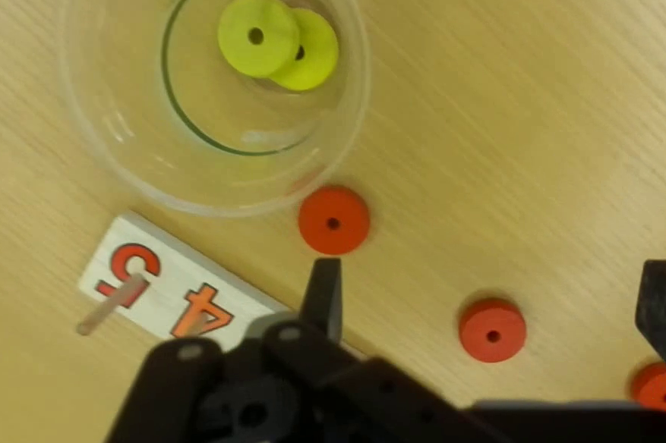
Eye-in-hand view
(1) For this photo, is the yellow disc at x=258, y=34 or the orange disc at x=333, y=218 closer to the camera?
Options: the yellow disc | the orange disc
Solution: the yellow disc
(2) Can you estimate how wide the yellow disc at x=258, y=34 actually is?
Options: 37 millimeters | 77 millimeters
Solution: 37 millimeters
